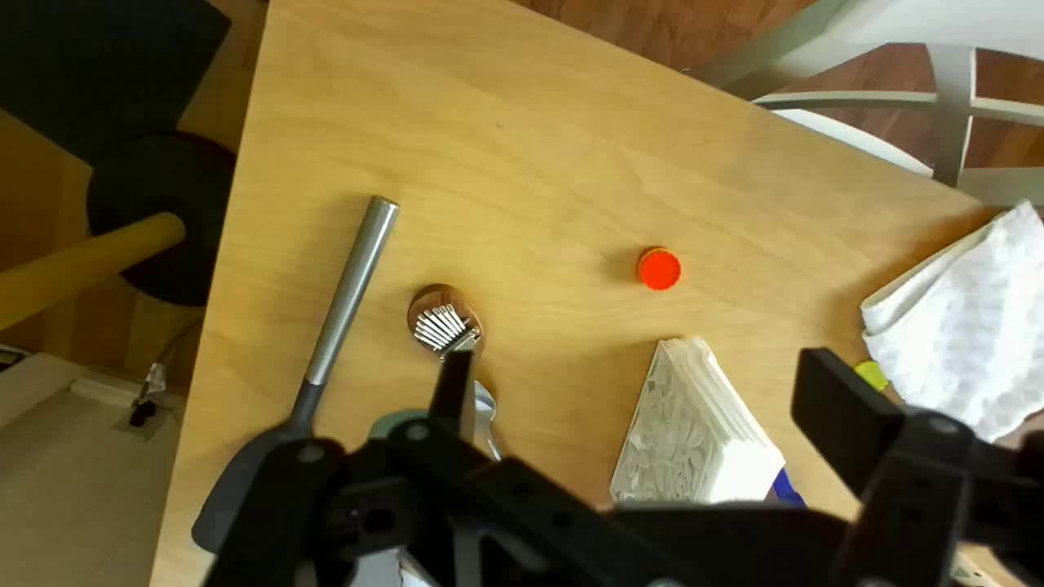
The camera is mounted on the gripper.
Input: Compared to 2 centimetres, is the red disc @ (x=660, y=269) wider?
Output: yes
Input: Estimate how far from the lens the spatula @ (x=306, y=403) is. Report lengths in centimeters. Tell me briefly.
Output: Maybe 49.5 centimetres.
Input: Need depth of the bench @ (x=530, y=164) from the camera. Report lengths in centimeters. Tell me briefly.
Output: Around 45.8 centimetres.
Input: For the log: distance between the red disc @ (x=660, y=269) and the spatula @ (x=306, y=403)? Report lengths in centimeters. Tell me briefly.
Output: Around 31.0 centimetres.
